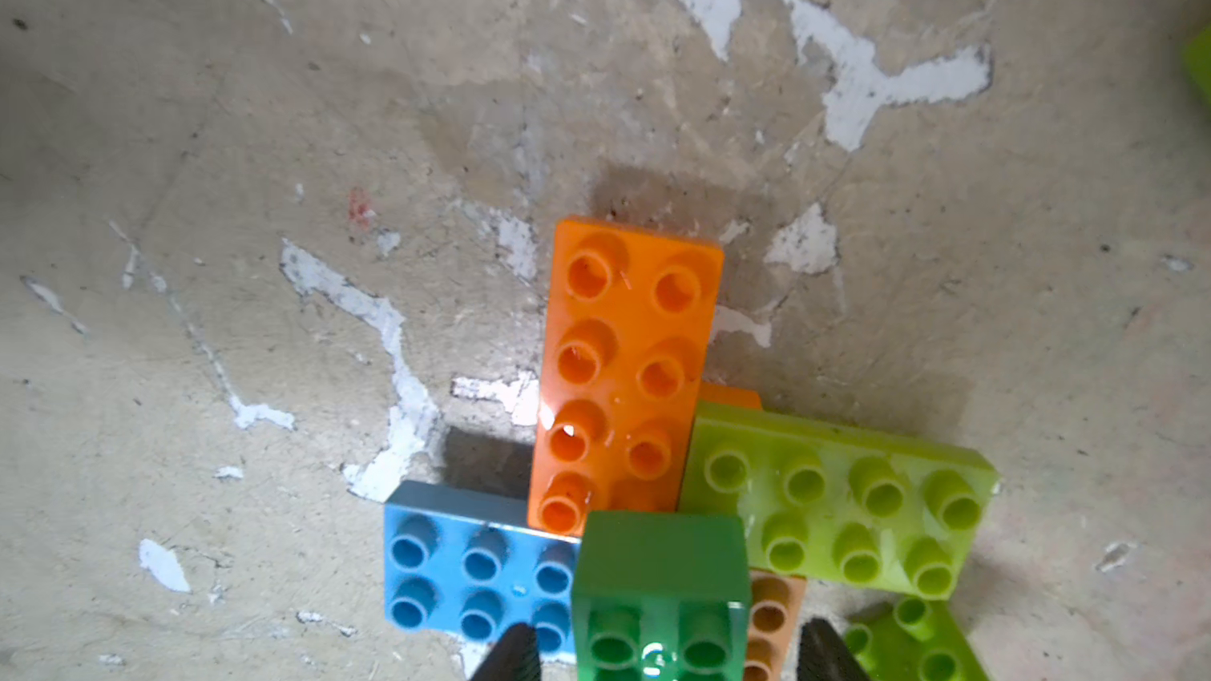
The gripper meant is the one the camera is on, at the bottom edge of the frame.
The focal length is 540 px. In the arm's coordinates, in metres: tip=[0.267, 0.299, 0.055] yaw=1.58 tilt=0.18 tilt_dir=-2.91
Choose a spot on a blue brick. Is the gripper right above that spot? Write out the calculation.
Blue brick: pixel (473, 565)
Spot straight below the gripper: (667, 646)
Offset right in the picture ≈ -0.045 m
Offset up in the picture ≈ -0.005 m (measured in the arm's xy plane; from this camera angle, the point appears above the landing spot)
Picture right, in the arm's axes = (cos(yaw), sin(yaw)) = (cos(1.58), sin(1.58)) = (-0.009, 1.000)
Picture up, in the arm's axes = (-sin(yaw), cos(yaw)) = (-1.000, -0.009)
Move = offset right * picture right + offset up * picture up = -0.045 * (-0.009, 1.000) + (-0.005) * (-1.000, -0.009) = (0.005, -0.045) m
Target = tip + move = (0.267, 0.299) + (0.005, -0.045) = (0.272, 0.254) m
Distance to move = sqrt(0.005^2 + (-0.045)^2) = 0.045 m
Lined up (within 0.02 m)? 0.045 >= 0.02, so no
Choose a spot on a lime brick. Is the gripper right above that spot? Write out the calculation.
Lime brick: pixel (837, 506)
Spot straight below the gripper: (667, 646)
Offset right in the picture ≈ 0.034 m
Offset up in the picture ≈ 0.013 m
Picture right, in the arm's axes = (cos(yaw), sin(yaw)) = (cos(1.58), sin(1.58)) = (-0.009, 1.000)
Picture up, in the arm's axes = (-sin(yaw), cos(yaw)) = (-1.000, -0.009)
Move = offset right * picture right + offset up * picture up = 0.034 * (-0.009, 1.000) + 0.013 * (-1.000, -0.009) = (-0.013, 0.034) m
Target = tip + move = (0.267, 0.299) + (-0.013, 0.034) = (0.254, 0.333) m
Distance to move = sqrt((-0.013)^2 + 0.034^2) = 0.036 m
Lined up (within 0.02 m)? 0.036 >= 0.02, so no
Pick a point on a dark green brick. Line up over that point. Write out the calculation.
Dark green brick: pixel (658, 615)
Spot straight below the gripper: (667, 646)
Offset right in the picture ≈ -0.002 m
Offset up in the picture ≈ 0.005 m
Picture right, in the arm's axes = (cos(yaw), sin(yaw)) = (cos(1.58), sin(1.58)) = (-0.009, 1.000)
Picture up, in the arm's axes = (-sin(yaw), cos(yaw)) = (-1.000, -0.009)
Move = offset right * picture right + offset up * picture up = -0.002 * (-0.009, 1.000) + 0.005 * (-1.000, -0.009) = (-0.005, -0.002) m
Target = tip + move = (0.267, 0.299) + (-0.005, -0.002) = (0.262, 0.297) m
Distance to move = sqrt((-0.005)^2 + (-0.002)^2) = 0.005 m
Already lined up (within 0.02 m)? 0.005 < 0.02, so yes
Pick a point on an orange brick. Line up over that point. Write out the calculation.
Orange brick: pixel (627, 374)
Spot straight below the gripper: (667, 646)
Offset right in the picture ≈ -0.010 m
Offset up in the picture ≈ 0.040 m
Picture right, in the arm's axes = (cos(yaw), sin(yaw)) = (cos(1.58), sin(1.58)) = (-0.009, 1.000)
Picture up, in the arm's axes = (-sin(yaw), cos(yaw)) = (-1.000, -0.009)
Move = offset right * picture right + offset up * picture up = -0.010 * (-0.009, 1.000) + 0.040 * (-1.000, -0.009) = (-0.040, -0.010) m
Target = tip + move = (0.267, 0.299) + (-0.040, -0.010) = (0.227, 0.289) m
Distance to move = sqrt((-0.040)^2 + (-0.010)^2) = 0.041 m
Already lined up (within 0.02 m)? 0.041 >= 0.02, so no
